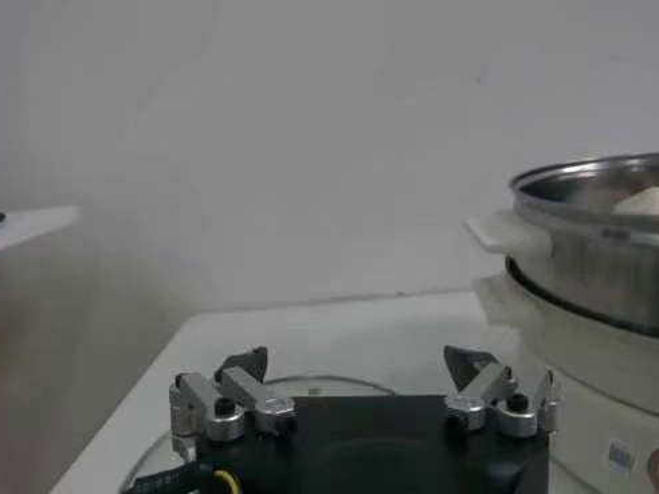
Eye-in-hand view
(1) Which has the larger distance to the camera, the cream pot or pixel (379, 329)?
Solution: Pixel (379, 329)
